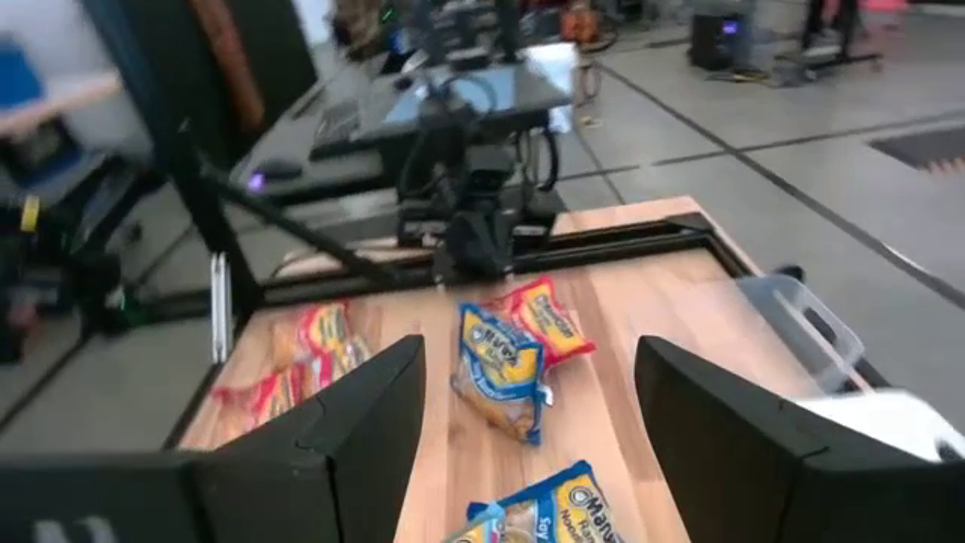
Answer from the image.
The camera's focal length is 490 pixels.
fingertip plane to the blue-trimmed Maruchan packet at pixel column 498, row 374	35.4 centimetres
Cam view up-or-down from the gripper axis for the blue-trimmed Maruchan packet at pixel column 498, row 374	down
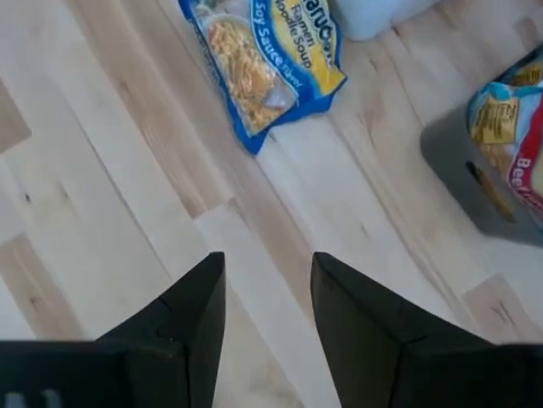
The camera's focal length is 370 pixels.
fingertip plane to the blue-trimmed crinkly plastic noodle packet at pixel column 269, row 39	24.6 centimetres
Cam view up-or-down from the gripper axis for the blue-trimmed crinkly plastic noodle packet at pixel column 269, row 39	up
